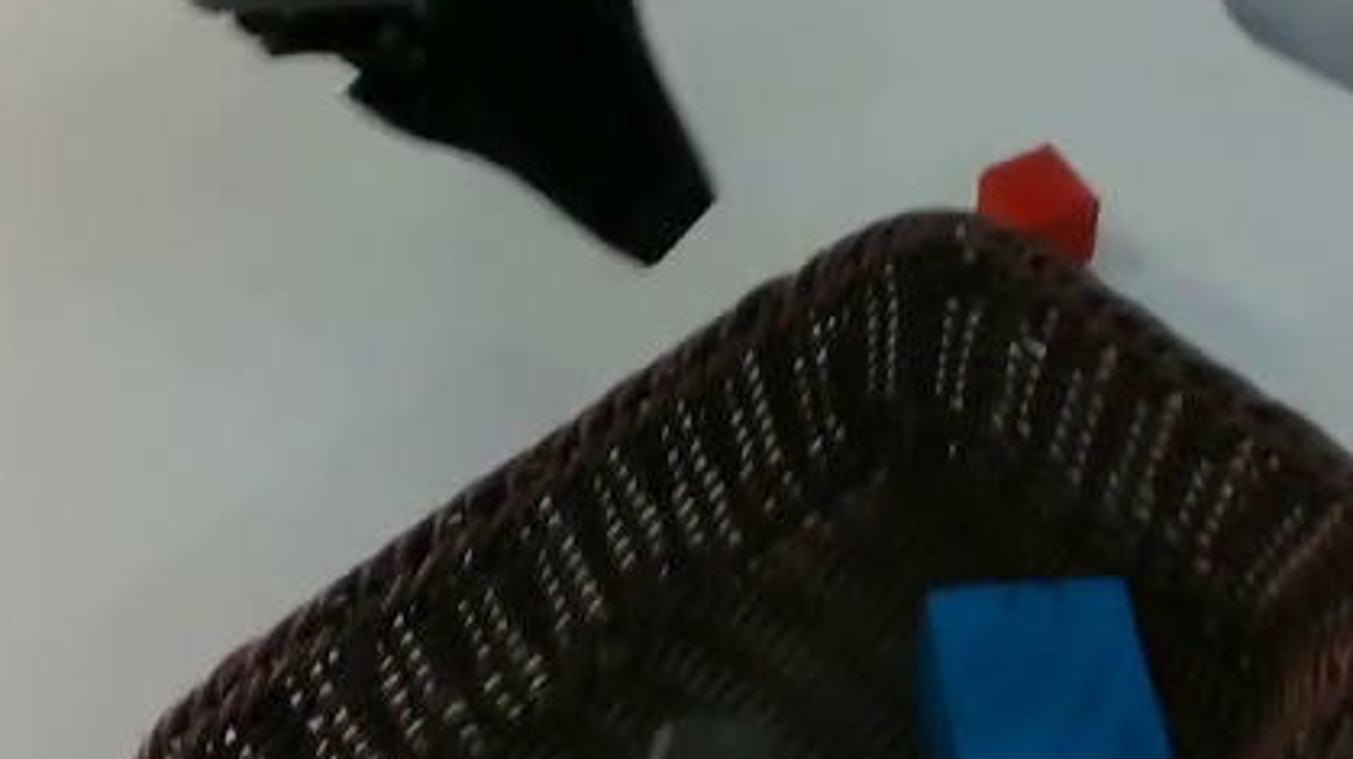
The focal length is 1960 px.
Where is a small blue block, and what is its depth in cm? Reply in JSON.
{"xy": [1047, 741], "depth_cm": 45.7}
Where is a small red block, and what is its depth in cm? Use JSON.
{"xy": [1031, 192], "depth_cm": 63.3}
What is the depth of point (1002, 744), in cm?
45.6
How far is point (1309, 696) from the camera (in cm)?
49.2
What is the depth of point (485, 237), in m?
0.663
